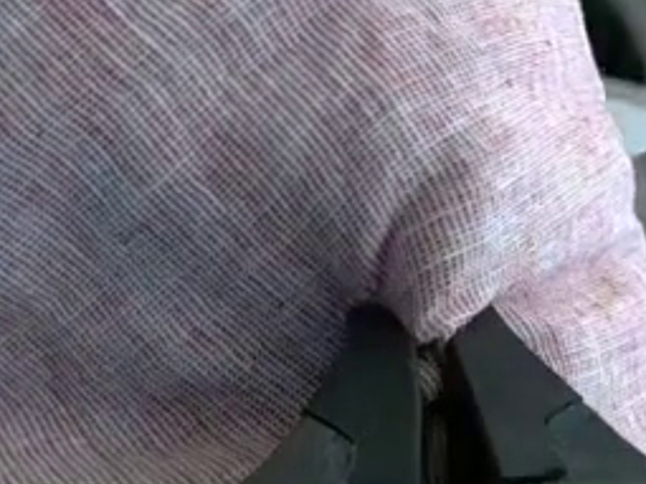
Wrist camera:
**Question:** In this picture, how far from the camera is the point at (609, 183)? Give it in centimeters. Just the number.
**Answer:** 11.7

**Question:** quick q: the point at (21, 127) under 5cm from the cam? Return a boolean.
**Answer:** false

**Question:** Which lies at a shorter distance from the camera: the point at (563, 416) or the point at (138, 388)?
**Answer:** point at (563, 416)

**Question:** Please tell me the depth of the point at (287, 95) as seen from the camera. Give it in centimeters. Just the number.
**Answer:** 10.3

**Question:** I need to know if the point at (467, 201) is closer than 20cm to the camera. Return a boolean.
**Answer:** true

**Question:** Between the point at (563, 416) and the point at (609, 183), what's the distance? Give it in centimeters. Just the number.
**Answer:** 5.3

